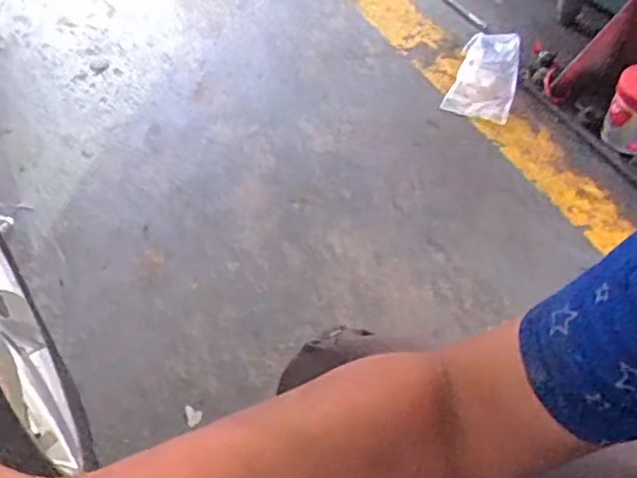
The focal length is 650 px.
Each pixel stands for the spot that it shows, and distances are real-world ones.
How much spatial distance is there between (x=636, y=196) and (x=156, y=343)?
821mm

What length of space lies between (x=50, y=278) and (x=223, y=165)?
343 millimetres

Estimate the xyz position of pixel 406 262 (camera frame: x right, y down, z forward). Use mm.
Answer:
(139, 37, 1023)

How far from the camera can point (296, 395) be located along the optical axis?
0.341 meters

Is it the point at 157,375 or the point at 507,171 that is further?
the point at 507,171

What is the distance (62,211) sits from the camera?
107.1 cm

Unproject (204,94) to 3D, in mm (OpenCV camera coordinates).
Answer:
(-214, -273, 1218)

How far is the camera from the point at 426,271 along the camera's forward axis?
1.010m

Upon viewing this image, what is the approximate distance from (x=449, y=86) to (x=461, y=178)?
0.821 ft

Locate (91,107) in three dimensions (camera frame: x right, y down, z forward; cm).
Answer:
(-42.9, -24.8, 121.7)

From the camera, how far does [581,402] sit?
0.286m

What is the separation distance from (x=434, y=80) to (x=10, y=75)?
84.8cm

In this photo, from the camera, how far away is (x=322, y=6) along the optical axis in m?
1.389

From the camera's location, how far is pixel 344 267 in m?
1.015

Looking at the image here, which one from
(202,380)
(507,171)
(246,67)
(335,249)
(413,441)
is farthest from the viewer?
(246,67)

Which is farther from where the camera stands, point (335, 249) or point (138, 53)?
point (138, 53)

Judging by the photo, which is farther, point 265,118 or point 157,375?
point 265,118

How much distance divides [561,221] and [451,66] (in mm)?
417

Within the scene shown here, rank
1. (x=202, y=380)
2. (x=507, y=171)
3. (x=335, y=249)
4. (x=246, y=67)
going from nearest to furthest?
(x=202, y=380) < (x=335, y=249) < (x=507, y=171) < (x=246, y=67)

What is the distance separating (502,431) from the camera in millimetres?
327

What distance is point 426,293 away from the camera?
99.4 centimetres

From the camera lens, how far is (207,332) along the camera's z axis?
3.071 ft

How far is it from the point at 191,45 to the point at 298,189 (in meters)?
0.443
